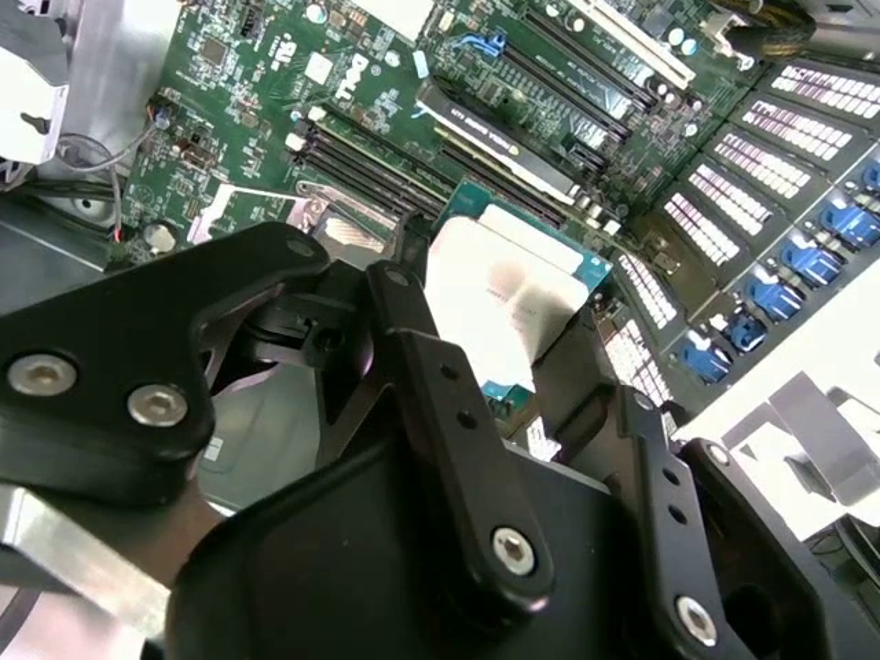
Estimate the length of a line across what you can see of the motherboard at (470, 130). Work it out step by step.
Real size ≈ 32.0 cm
Edges: (162, 130), (715, 130)
Size in the image = 715 − 162 = 553 px
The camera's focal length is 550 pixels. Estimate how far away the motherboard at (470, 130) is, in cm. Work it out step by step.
Distance = focal length × real size / size in the image = 550 × 32.0 / 553 = 31.8 cm
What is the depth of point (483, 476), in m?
0.072
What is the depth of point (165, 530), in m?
0.061
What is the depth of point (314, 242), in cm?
11.3
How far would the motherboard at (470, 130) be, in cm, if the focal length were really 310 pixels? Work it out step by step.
Distance = focal length × real size / size in the image = 310 × 32.0 / 553 = 17.9 cm
